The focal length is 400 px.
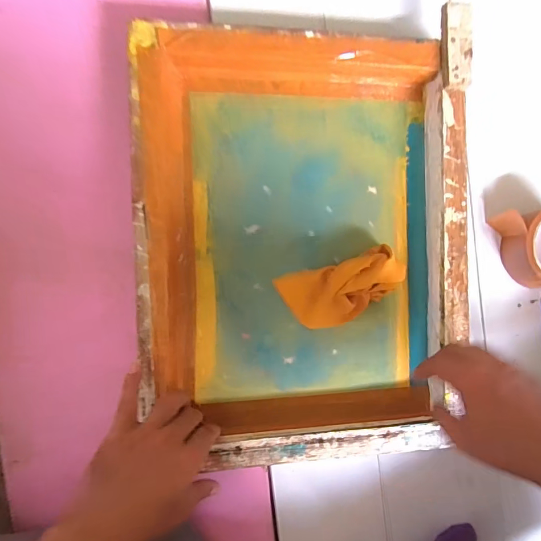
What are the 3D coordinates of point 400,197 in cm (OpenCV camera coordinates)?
(15.9, -8.6, 48.3)

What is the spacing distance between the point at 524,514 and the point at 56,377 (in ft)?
1.915

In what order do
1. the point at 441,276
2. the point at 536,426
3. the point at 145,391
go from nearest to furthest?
the point at 536,426 < the point at 145,391 < the point at 441,276

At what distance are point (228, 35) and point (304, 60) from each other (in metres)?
0.081

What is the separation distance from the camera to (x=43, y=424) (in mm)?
427

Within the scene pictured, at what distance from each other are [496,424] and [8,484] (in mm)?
484

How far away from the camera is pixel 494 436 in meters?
0.304

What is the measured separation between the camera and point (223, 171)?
0.465m

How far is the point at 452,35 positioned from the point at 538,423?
15.80 inches

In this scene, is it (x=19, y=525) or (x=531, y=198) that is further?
(x=531, y=198)

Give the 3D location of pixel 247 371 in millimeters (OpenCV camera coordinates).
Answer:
(-26, 119, 453)

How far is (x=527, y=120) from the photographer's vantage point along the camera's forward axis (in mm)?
530

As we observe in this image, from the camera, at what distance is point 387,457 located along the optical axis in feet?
1.497

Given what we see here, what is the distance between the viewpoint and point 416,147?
0.487 m

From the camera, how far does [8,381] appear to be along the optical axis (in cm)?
42.8

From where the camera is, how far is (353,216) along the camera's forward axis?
1.567 ft

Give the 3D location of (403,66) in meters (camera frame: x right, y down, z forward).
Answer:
(0.147, -0.219, 0.452)

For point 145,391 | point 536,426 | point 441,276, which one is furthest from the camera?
point 441,276

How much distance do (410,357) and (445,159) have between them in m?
0.232

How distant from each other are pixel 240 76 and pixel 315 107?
0.290 ft

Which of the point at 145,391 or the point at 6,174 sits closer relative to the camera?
the point at 145,391

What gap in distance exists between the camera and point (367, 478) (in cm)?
45.3

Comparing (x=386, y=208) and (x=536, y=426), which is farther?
(x=386, y=208)
